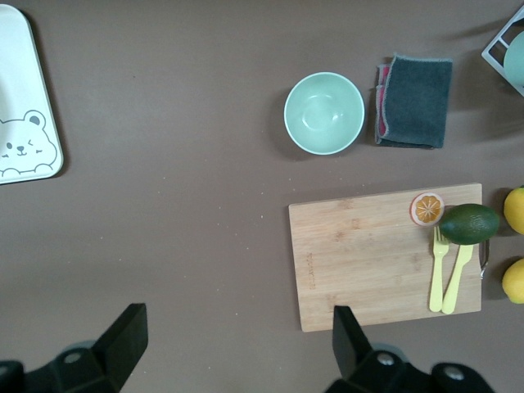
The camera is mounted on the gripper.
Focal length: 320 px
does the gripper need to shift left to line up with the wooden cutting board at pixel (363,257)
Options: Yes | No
No
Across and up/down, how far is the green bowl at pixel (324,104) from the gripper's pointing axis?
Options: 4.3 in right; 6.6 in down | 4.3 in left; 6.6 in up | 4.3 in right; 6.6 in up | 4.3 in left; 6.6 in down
4.3 in right; 6.6 in up
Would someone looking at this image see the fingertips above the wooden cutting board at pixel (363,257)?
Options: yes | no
no
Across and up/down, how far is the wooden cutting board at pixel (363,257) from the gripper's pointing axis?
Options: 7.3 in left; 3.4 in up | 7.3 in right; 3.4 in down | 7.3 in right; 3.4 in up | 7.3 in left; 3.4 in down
7.3 in right; 3.4 in down
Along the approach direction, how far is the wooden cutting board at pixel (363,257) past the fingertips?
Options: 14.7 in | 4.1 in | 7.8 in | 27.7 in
14.7 in
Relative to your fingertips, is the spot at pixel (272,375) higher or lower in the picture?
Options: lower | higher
lower
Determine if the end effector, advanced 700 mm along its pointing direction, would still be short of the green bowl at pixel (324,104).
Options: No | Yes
No
